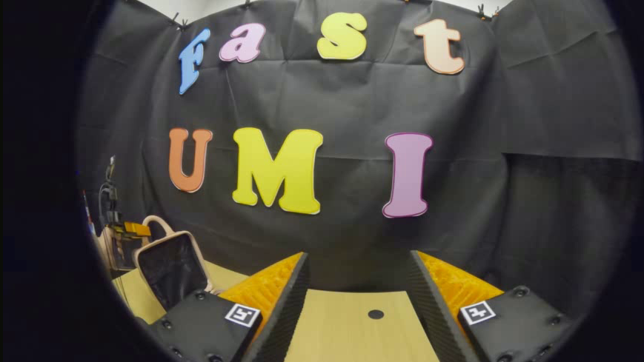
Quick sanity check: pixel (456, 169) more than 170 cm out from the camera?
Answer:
no
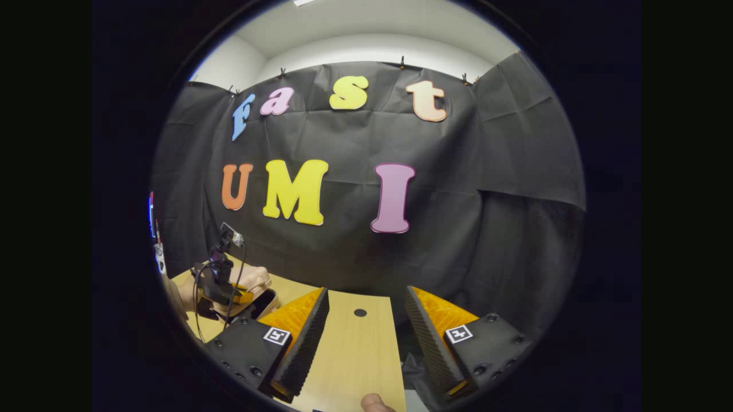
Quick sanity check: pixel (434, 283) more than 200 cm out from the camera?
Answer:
no
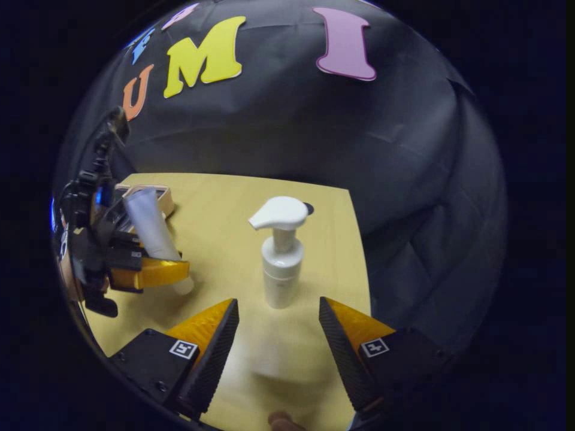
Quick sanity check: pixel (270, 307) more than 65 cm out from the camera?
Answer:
no
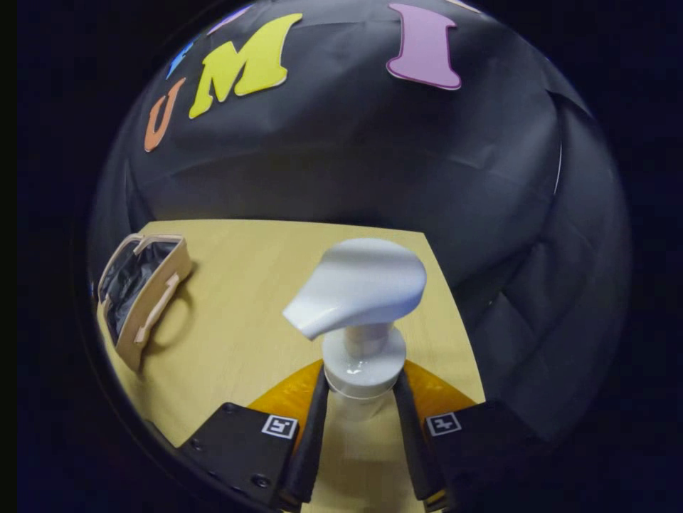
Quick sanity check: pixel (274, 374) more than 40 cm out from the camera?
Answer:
no
